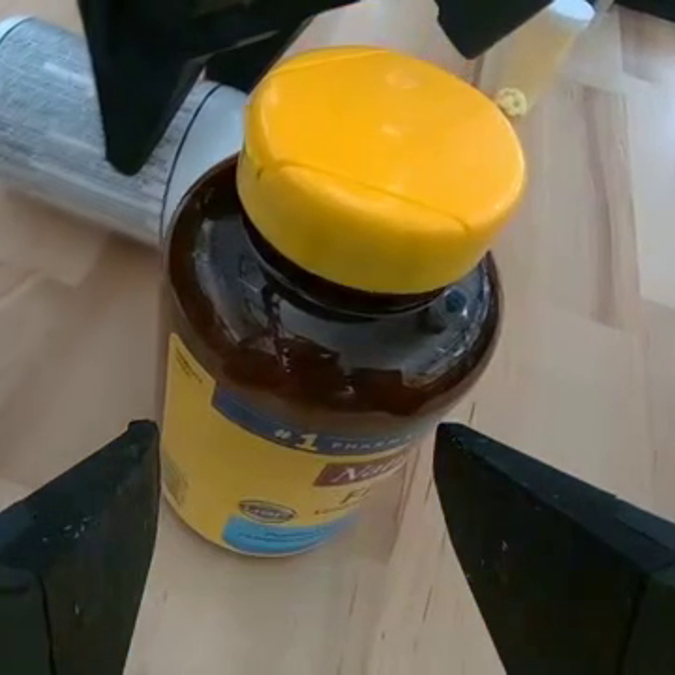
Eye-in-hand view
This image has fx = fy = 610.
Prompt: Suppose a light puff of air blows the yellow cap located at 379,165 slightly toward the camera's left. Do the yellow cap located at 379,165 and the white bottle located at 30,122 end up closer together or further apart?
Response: closer together

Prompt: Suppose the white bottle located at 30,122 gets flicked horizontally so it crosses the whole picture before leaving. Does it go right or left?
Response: right

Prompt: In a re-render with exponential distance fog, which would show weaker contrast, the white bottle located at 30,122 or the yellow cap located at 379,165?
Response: the white bottle

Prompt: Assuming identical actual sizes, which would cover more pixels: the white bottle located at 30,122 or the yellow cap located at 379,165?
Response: the yellow cap

